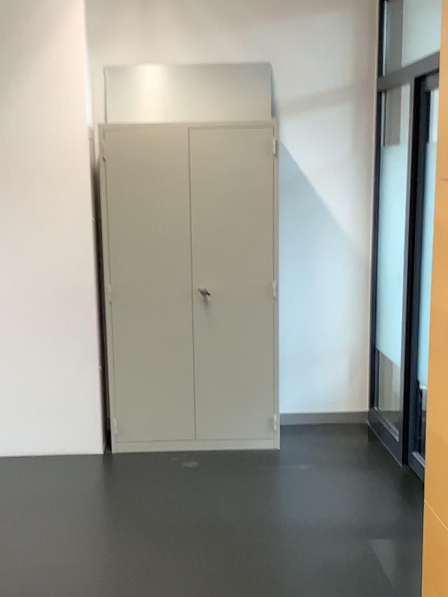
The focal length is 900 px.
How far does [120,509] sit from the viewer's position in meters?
4.33

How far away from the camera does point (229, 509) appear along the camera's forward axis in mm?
4329

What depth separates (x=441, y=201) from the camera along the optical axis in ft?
8.68

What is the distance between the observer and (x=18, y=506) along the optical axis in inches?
172

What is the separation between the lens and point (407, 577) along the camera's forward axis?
3542mm
